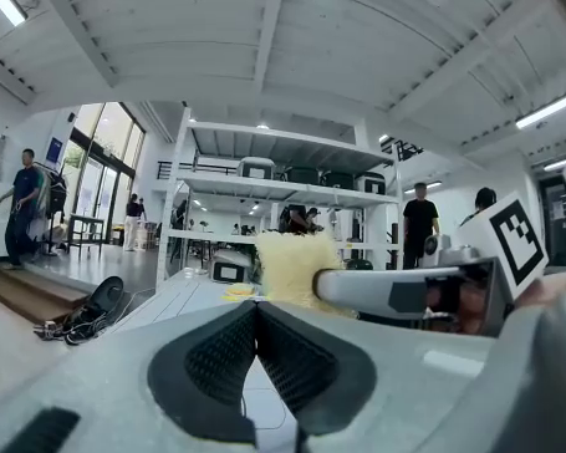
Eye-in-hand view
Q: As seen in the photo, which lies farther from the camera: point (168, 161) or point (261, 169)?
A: point (168, 161)
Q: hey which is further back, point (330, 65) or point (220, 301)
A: point (330, 65)
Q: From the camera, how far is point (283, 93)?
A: 2.03 metres
